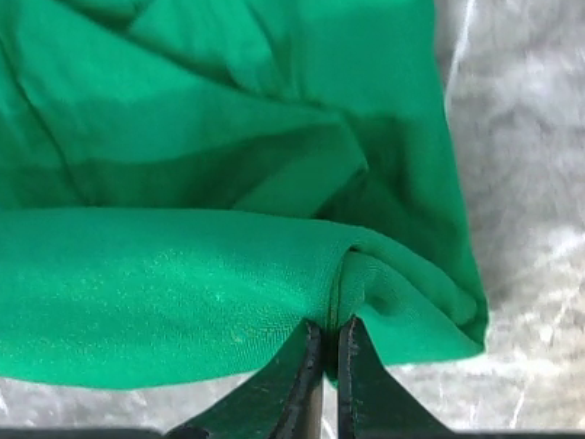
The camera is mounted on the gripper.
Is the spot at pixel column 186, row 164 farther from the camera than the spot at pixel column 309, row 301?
Yes
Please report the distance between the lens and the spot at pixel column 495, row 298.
25.2 cm
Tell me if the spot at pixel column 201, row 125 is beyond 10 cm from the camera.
Yes
